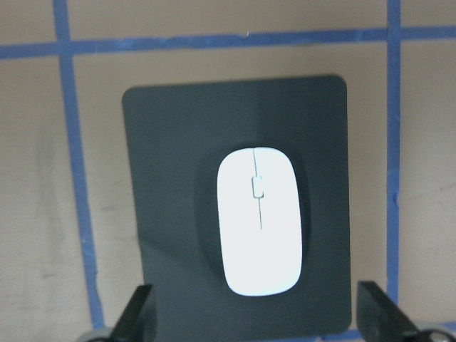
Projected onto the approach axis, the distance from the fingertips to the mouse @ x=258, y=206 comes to 7.5 centimetres.
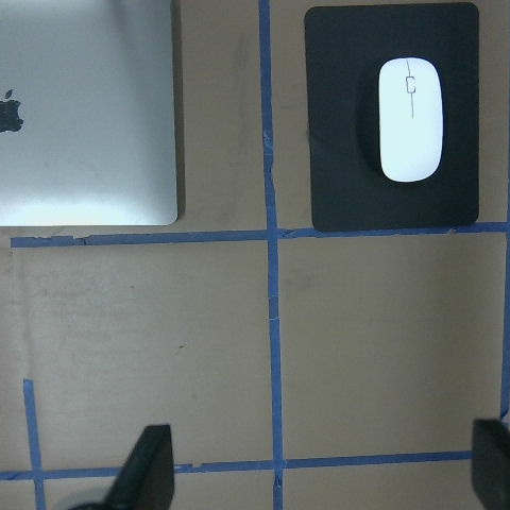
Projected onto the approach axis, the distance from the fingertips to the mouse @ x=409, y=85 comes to 31.1 centimetres.
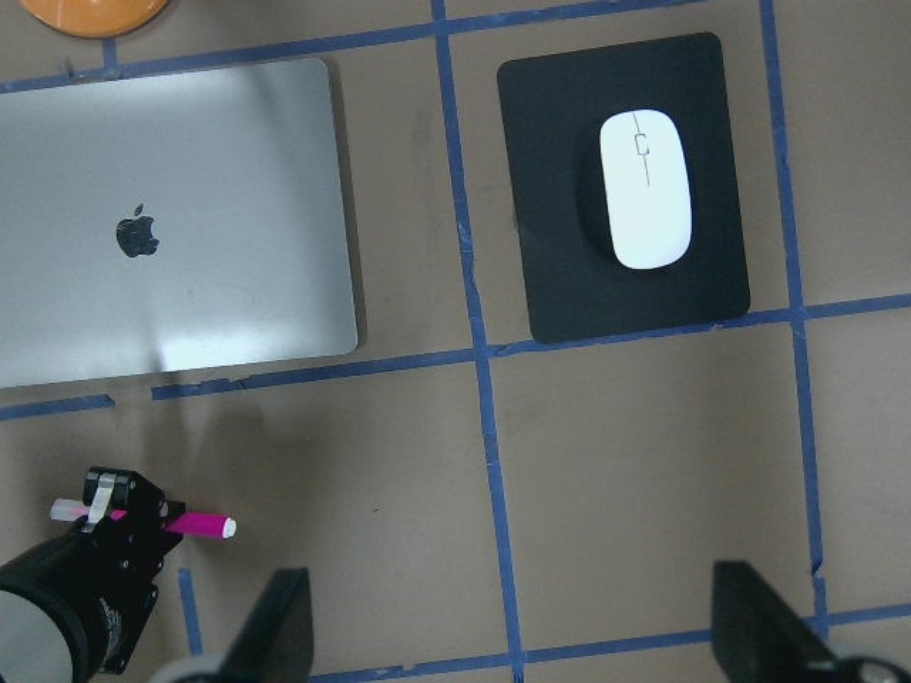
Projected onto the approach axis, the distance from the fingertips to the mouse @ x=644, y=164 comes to 32.3 centimetres.
